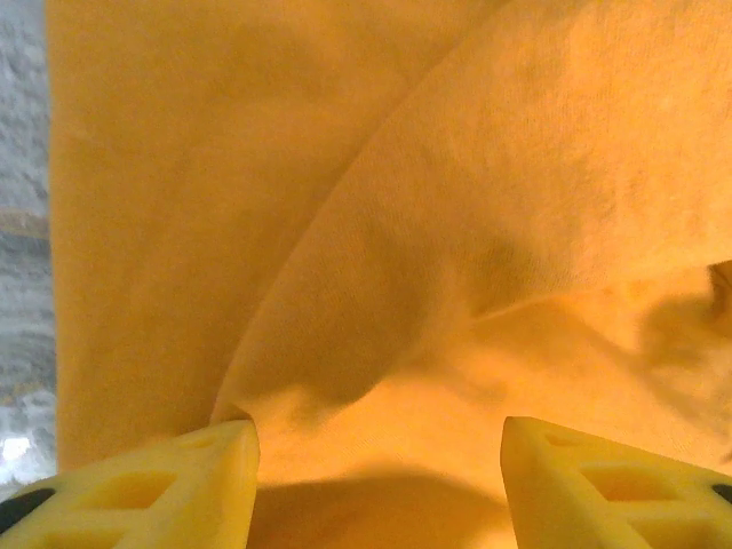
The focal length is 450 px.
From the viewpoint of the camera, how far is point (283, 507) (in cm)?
10.5

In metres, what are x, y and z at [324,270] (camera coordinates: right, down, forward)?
(-0.010, -0.001, 0.094)

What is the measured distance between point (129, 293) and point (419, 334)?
6.0 centimetres

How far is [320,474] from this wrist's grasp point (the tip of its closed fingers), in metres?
0.020

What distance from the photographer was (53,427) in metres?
0.093

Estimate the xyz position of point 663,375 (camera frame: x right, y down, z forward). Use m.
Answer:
(0.090, 0.031, 0.137)

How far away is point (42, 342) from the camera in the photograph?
89 millimetres

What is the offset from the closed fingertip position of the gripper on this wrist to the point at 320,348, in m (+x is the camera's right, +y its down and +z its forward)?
(-0.012, -0.020, 0.001)

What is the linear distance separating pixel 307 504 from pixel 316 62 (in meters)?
0.100

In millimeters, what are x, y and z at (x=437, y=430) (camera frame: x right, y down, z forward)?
(17, 39, 113)

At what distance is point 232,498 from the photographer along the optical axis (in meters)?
0.079

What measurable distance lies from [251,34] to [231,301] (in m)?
0.053

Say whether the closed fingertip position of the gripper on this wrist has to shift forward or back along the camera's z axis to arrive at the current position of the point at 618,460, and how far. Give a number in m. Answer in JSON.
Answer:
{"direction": "back", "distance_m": 0.023}

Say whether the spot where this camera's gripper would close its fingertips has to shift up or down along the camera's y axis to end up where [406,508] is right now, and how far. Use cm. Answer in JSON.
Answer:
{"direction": "down", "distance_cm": 2.5}

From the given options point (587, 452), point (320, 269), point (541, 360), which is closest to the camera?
point (587, 452)

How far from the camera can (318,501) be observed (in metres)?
0.108

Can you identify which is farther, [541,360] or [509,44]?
[541,360]

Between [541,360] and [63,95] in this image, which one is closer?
[63,95]

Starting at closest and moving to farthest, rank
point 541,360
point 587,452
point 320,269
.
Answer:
1. point 587,452
2. point 320,269
3. point 541,360

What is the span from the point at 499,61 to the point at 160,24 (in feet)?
0.224

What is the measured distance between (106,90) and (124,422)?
0.065 metres

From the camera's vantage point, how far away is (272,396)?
0.300ft

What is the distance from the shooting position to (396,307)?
0.320 feet

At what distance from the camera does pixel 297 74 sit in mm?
91

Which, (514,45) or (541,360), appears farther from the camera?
(541,360)

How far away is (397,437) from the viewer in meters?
0.108
